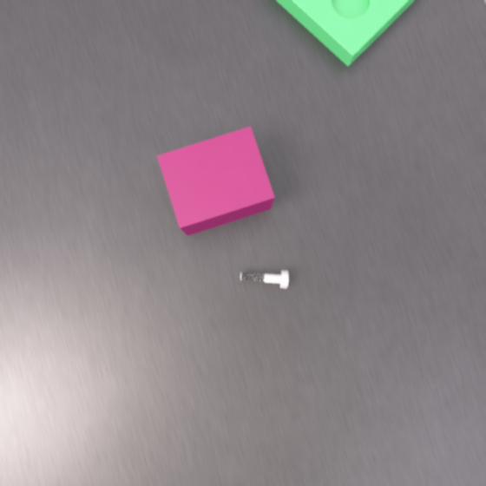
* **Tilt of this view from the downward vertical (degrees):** 6°
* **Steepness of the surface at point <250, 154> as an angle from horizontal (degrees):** 0°
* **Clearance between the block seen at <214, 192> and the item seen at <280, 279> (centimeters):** 3 cm
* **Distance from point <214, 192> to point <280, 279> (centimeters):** 7 cm
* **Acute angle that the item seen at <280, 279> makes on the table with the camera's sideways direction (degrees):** 4°
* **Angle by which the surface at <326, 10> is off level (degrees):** 0°
